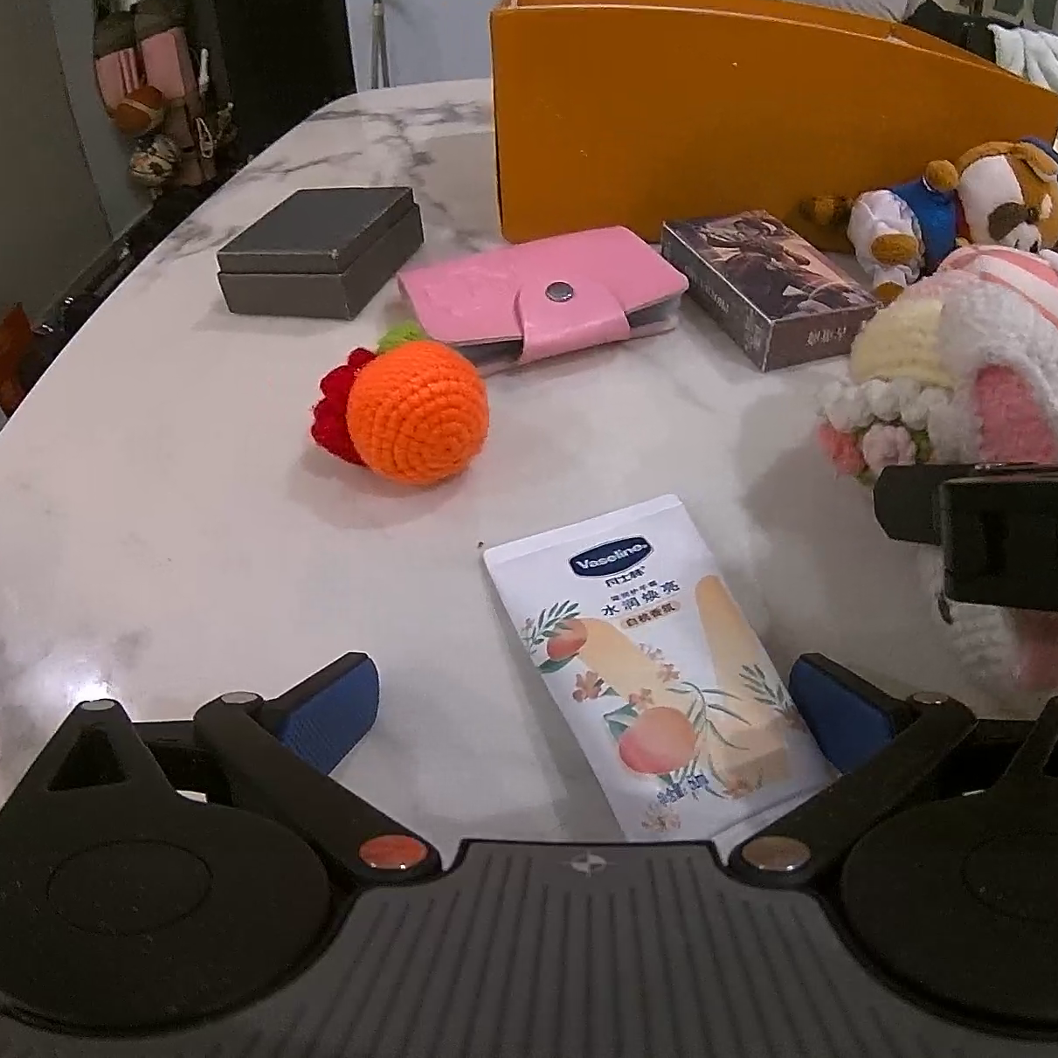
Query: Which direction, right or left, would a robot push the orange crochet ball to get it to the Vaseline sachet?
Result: Right
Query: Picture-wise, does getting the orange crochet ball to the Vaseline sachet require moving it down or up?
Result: Down
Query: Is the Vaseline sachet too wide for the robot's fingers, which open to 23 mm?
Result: Yep
